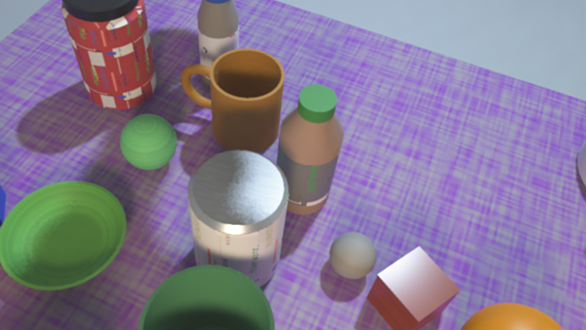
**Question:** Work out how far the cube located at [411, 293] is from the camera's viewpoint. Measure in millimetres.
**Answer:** About 417 millimetres.

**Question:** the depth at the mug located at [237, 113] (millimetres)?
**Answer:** About 492 millimetres.

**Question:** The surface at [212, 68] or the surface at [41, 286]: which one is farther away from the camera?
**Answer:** The surface at [212, 68].

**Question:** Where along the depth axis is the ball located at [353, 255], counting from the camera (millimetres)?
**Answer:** About 441 millimetres.

